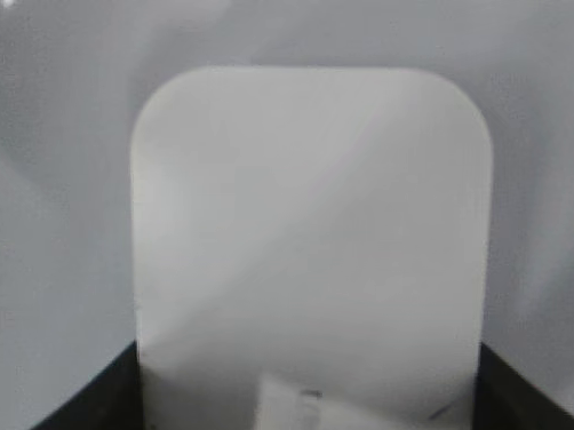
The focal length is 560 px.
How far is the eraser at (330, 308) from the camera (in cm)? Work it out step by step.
Real size: about 5.9 cm
Edge pixels: (136, 308), (483, 308)
Apparent size = 483 - 136 = 347 px
Distance from the camera = focal length * real size / apparent size = 560 * 5.9 / 347 = 9.5 cm
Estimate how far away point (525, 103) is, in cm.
11.7
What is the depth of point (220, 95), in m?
0.090
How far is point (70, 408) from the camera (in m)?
0.086
